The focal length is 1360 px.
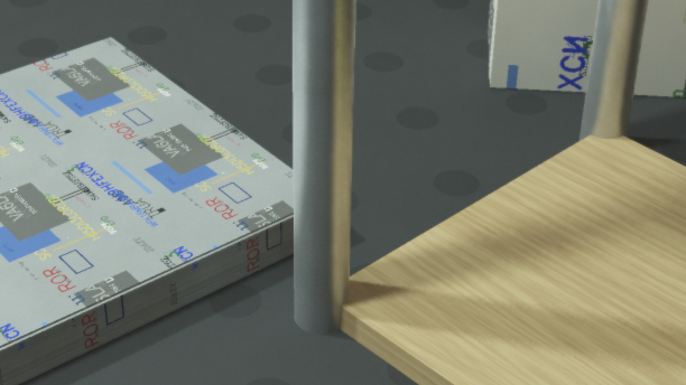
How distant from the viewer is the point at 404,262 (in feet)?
1.679

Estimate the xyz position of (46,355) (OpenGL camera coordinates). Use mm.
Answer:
(-102, -56, -472)

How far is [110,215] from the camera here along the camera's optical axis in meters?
0.519

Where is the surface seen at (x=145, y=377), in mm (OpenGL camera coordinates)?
(-69, -64, -474)

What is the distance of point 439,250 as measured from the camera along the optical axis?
518mm

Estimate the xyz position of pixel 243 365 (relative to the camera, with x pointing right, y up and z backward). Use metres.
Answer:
(-0.035, -0.061, -0.480)

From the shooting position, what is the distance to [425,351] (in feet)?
1.545

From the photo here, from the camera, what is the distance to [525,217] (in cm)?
53.6

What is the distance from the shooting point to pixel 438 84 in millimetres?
641

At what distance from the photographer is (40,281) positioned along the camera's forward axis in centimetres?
48.6

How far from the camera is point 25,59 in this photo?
2.142 feet

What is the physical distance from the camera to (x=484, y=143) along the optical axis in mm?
600
